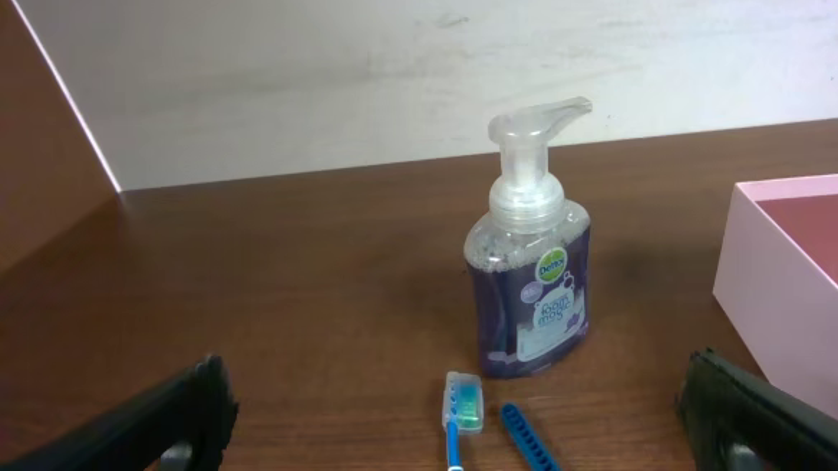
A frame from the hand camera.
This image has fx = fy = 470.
Prompt: Given the gripper's current pointing direction, how far ahead of the fingertips is the purple soap pump bottle?
Response: Approximately 15.2 centimeters

Prompt: The purple soap pump bottle is on the left or the right of the end effector?
Response: Right

